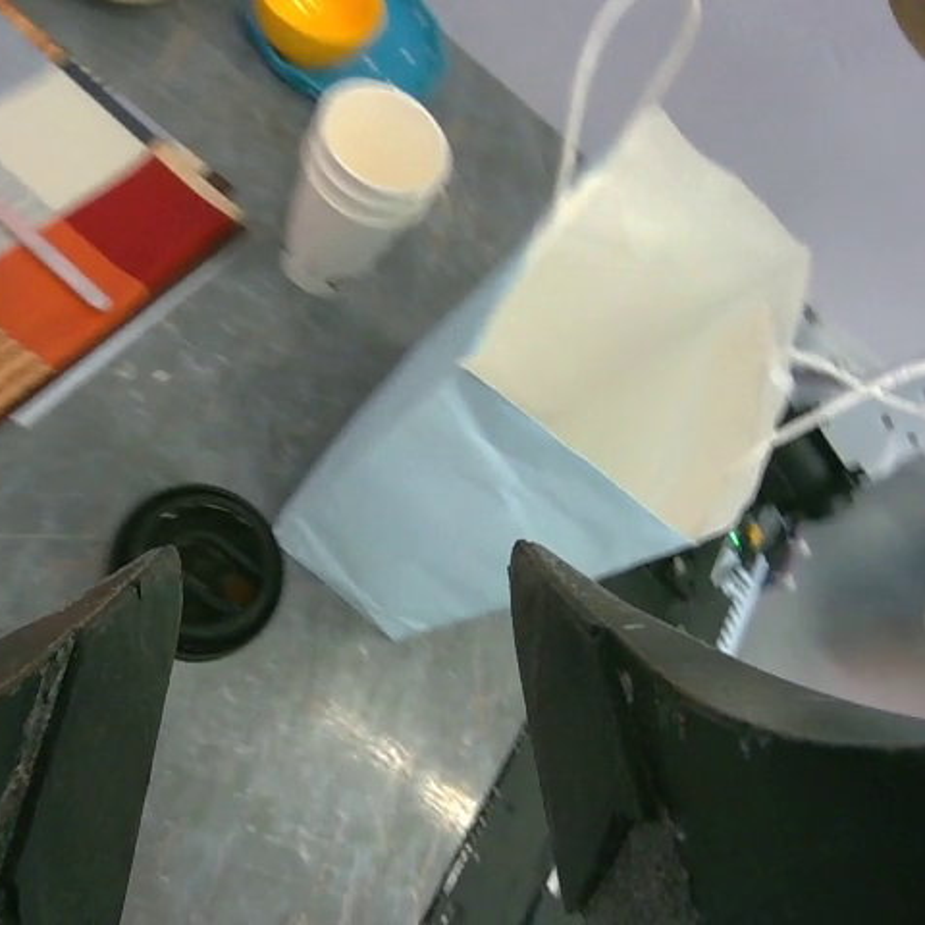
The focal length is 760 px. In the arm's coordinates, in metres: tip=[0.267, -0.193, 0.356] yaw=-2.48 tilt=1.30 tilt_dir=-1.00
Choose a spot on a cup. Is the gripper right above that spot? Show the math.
Cup: at (376, 155)
Spot straight below the gripper: (173, 716)
Gap right in the image ≈ 0.083 m
Gap up in the image ≈ 0.328 m
Image right, in the arm's axes = (cos(yaw), sin(yaw)) = (cos(-2.48), sin(-2.48)) = (-0.789, -0.614)
Image up, in the arm's axes = (-sin(yaw), cos(yaw)) = (0.614, -0.789)
Move = gap right × image right + gap up × image up = 0.083 × (-0.789, -0.614) + 0.328 × (0.614, -0.789) = (0.136, -0.310) m
Target = tip + move = (0.267, -0.193) + (0.136, -0.310) = (0.403, -0.503) m
Distance to move = √(0.136² + (-0.310)²) = 0.339 m
Lined up (within 0.02 m)? 0.339 ≥ 0.02, so no
